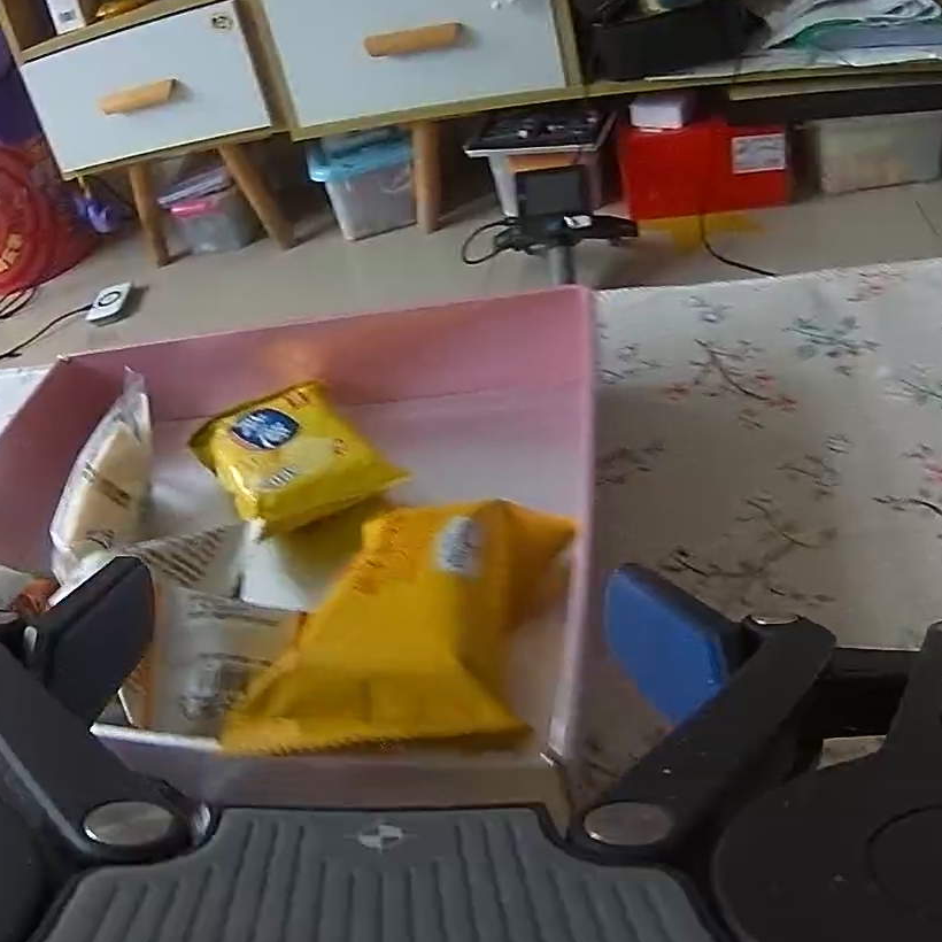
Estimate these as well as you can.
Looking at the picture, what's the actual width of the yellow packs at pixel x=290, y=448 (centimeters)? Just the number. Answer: 5.4
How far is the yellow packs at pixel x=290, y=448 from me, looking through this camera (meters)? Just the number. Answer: 0.321
